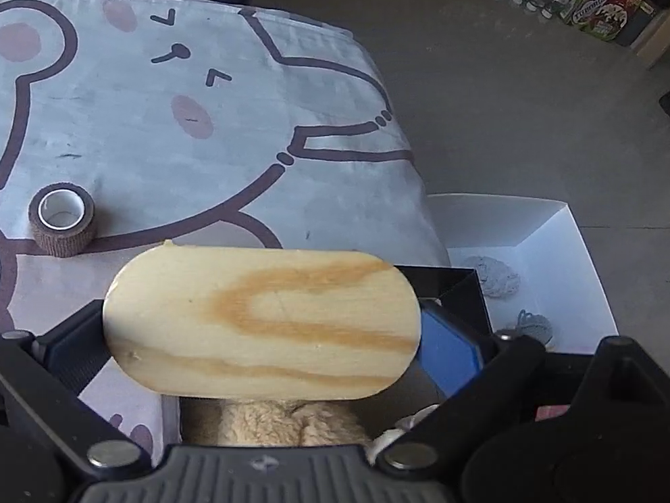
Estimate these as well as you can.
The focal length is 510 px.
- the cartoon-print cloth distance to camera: 41.1 cm.
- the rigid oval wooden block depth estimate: 12.6 cm.
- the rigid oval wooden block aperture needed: 4.2 cm.
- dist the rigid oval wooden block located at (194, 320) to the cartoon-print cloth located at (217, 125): 29.8 cm.
